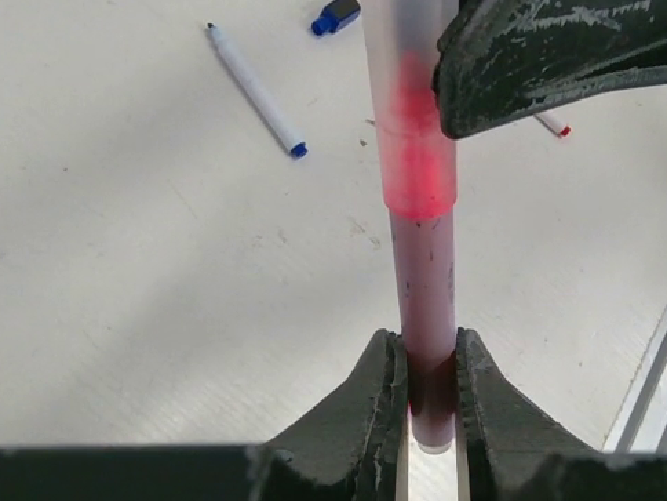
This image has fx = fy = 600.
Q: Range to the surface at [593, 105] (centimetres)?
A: roughly 42.9 cm
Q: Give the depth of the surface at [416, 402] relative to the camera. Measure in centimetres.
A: roughly 12.9 cm
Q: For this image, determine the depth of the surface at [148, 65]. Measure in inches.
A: roughly 12.8 in
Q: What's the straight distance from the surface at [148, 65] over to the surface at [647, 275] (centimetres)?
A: roughly 34.1 cm
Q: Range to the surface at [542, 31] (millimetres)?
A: roughly 77 mm
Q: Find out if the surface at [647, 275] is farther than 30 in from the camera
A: nope
